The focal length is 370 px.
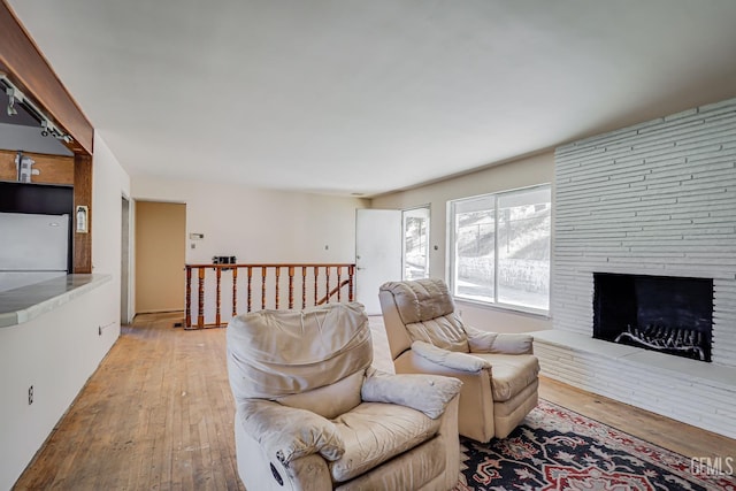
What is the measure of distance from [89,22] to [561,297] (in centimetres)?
438

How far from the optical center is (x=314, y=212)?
7.29 meters

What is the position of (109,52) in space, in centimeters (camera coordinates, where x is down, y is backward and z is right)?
(-110, -213, -147)

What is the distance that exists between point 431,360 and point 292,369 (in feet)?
3.36

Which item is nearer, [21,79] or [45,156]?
[21,79]

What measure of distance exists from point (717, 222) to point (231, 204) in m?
6.29

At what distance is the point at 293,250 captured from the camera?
711 centimetres

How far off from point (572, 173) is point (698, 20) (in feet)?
7.19

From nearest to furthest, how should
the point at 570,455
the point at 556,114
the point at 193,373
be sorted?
the point at 570,455 → the point at 556,114 → the point at 193,373

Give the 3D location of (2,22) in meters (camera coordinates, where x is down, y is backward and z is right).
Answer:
(-1.04, -1.73, -1.70)

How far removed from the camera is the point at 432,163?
186 inches

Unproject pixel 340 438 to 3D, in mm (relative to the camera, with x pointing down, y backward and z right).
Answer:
(775, -1497, -108)

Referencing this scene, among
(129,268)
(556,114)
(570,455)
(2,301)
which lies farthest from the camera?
(129,268)

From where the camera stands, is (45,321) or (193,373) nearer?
(45,321)

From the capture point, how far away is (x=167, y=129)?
346 centimetres

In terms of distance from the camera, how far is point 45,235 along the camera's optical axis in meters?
3.37

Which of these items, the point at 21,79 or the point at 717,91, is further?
the point at 717,91

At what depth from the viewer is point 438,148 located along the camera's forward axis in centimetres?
404

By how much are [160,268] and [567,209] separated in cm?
677

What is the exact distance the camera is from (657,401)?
2.87 metres

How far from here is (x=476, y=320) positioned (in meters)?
5.15

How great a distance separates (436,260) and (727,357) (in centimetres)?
361

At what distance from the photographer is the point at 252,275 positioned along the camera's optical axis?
21.7ft
